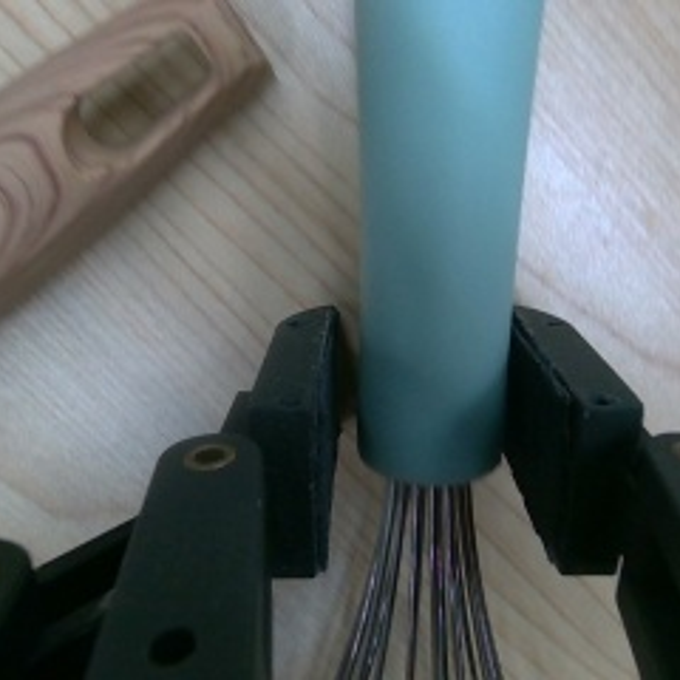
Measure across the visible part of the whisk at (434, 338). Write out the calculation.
True size ≈ 1.9 cm
Opposite edges: (359, 336), (507, 340)
Size in the image = sqrt((507 - 359)^2 + (340 - 336)^2) = 148 px
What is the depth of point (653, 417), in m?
0.11
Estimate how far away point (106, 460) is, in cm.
11.3
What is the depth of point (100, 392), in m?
0.11
